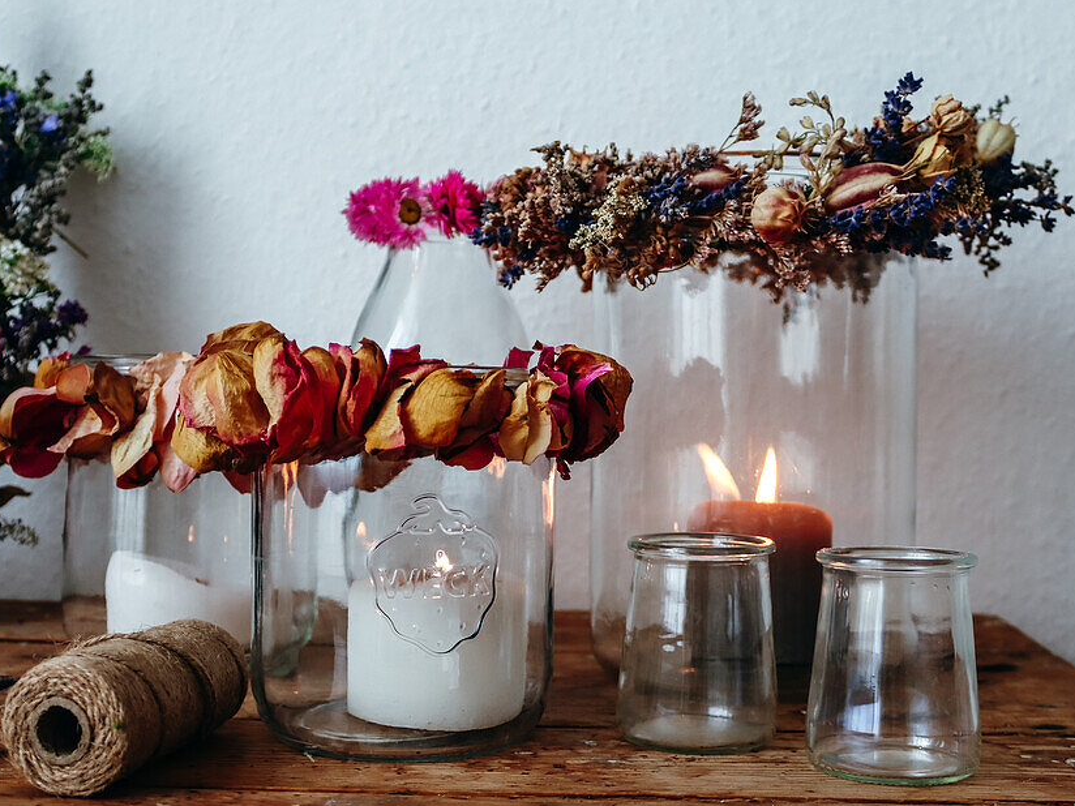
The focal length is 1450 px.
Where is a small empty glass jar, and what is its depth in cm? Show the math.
Position in the image: (894, 667)
Edge pixels: (894, 549), (894, 781)
Apparent size = 781 - 549 = 232 px
Real size ~ 8.1 cm
Distance = focal length * real size / apparent size = 1450 * 8.1 / 232 = 50.6 cm
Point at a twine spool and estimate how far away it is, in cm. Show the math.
Position in the image: (121, 706)
Edge pixels: (9, 751), (242, 654)
Apparent size = sqrt((242 - 9)**2 + (751 - 654)**2) = 252 px
Real size ~ 8.3 cm
Distance = focal length * real size / apparent size = 1450 * 8.3 / 252 = 47.8 cm
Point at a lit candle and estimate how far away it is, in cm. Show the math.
Position in the image: (786, 556)
Edge pixels: (706, 445), (812, 660)
Apparent size = sqrt((812 - 706)**2 + (660 - 445)**2) = 240 px
Real size ~ 10.0 cm
Distance = focal length * real size / apparent size = 1450 * 10.0 / 240 = 60.4 cm
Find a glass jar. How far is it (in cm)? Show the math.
Position in the image: (756, 431)
Edge pixels: (592, 634), (906, 261)
Apparent size = sqrt((906 - 592)**2 + (634 - 261)**2) = 488 px
Real size ~ 21.1 cm
Distance = focal length * real size / apparent size = 1450 * 21.1 / 488 = 62.7 cm
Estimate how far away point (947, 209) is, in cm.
56.7
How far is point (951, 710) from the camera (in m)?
0.504
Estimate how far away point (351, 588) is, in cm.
53.4
